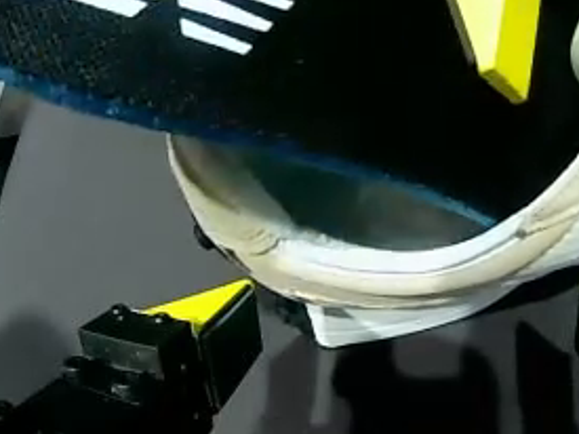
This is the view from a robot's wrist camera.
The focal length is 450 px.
Which one is more distant from the lens: the point at (55, 272) or the point at (327, 296)? Answer in a sentence.
Of the two, the point at (55, 272) and the point at (327, 296), the farther is the point at (55, 272).

In this picture, how far from the camera is the point at (150, 188)? Answer in a sentence.
The depth of the point at (150, 188) is 0.26 metres.

What's the depth to the point at (380, 266)? Answer in a sentence.
The estimated depth of the point at (380, 266) from the camera is 0.11 metres.

Between the point at (150, 188) and the point at (123, 154), what's the distance? Answer in a sentence.
The segment joining the point at (150, 188) and the point at (123, 154) has a length of 0.04 metres.

Estimate the true distance between the point at (247, 428) and the point at (380, 266). Answer in a sentence.
The segment joining the point at (247, 428) and the point at (380, 266) has a length of 0.13 metres.

I want to know how far the point at (123, 154) is from the camera. Answer in a sentence.
The range from the camera to the point at (123, 154) is 0.28 metres.

